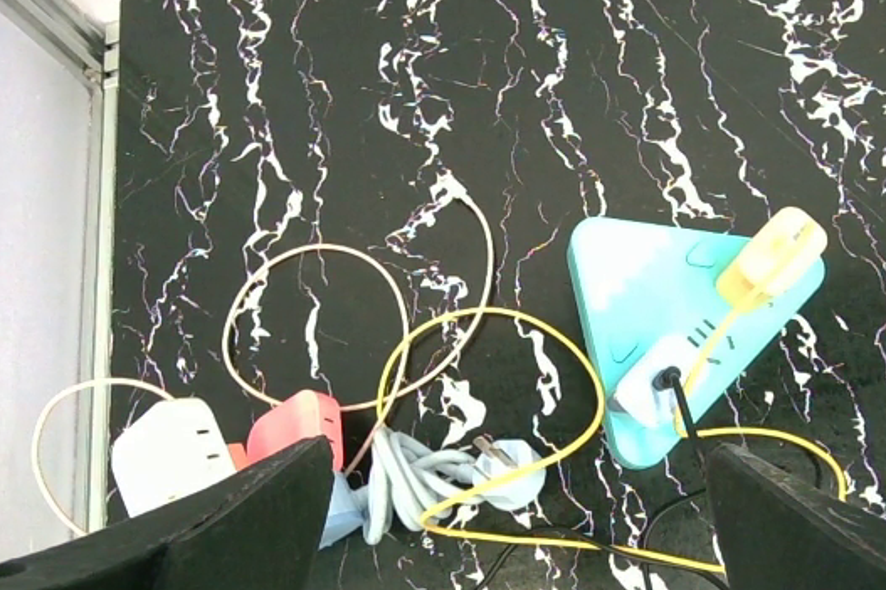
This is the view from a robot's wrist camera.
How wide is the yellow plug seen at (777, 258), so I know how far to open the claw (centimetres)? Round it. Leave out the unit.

3

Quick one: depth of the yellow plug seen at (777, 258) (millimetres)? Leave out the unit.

297

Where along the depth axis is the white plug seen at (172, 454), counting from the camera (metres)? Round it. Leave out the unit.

0.30

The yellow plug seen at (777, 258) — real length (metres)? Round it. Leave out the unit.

0.06

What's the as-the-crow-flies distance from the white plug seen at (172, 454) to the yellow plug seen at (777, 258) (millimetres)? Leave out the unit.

290

